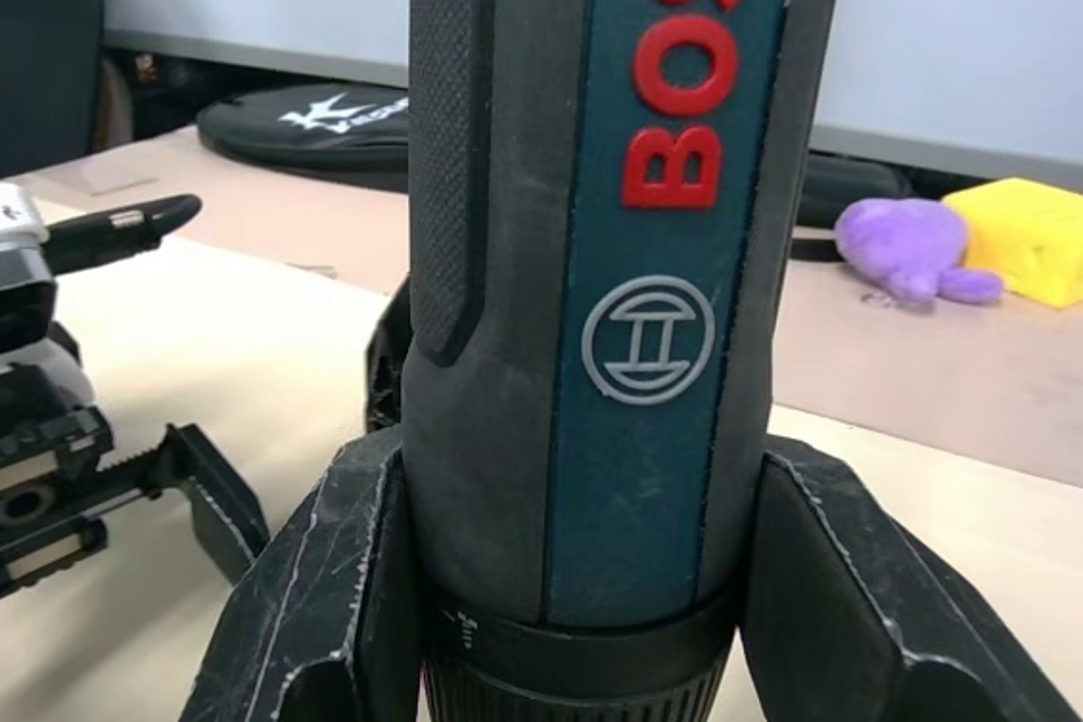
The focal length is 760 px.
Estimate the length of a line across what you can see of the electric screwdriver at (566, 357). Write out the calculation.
Real span: about 3.4 cm
Edges: (409, 354), (769, 361)
Span in the image = sqrt((769 - 409)^2 + (361 - 354)^2) = 360 px
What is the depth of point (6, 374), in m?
0.201
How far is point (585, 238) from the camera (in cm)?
6.2
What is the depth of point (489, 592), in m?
0.074
